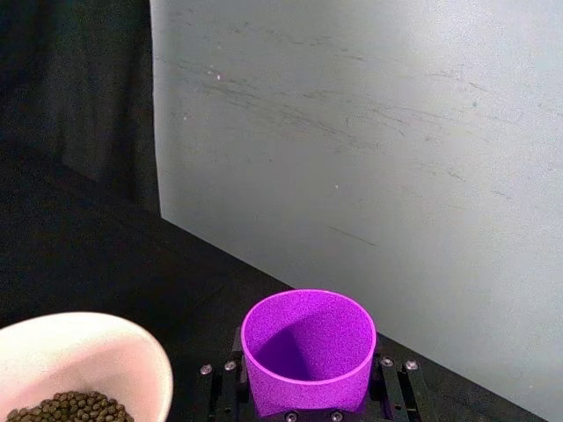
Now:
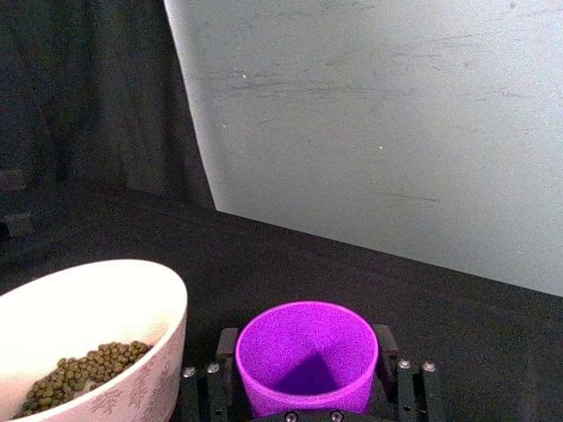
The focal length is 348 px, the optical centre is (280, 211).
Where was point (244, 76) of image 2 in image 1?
[218, 76]
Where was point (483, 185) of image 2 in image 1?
[415, 243]
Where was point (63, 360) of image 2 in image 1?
[15, 411]
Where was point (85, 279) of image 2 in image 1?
[55, 332]
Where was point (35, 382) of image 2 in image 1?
out of view
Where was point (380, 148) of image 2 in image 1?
[335, 186]
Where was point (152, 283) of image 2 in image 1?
[128, 345]
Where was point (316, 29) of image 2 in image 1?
[302, 59]
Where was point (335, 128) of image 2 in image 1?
[298, 156]
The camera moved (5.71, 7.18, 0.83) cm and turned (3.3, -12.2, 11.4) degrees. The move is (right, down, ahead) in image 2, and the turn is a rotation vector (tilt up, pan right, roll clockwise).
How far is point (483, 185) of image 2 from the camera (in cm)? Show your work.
In image 1: (415, 243)
Lens distortion: small
Corrected for the turn = (415, 243) rotated by (-3.3, 12.2, -11.4) degrees = (517, 230)
Shift in y = 230 - 185 = 45 px
Pixels from centre = 230 - 211 = 19 px
Depth = (focal length × move down - pixels from centre × move ahead) / shift = (348 × 7.18 - 19 × 0.83) / 45 = (2498.64 - 15.77) / 45 = 2482.87 / 45 = 55.2 cm
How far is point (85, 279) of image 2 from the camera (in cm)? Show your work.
In image 1: (55, 332)
Lens distortion: small
Corrected for the turn = (55, 332) rotated by (-3.3, 12.2, -11.4) degrees = (171, 374)
Shift in y = 374 - 279 = 95 px
Pixels from centre = 374 - 211 = 163 px
Depth = (focal length × move down - pixels from centre × move ahead) / shift = (348 × 7.18 - 163 × 0.83) / 95 = (2498.64 - 135.29) / 95 = 2363.35 / 95 = 24.9 cm
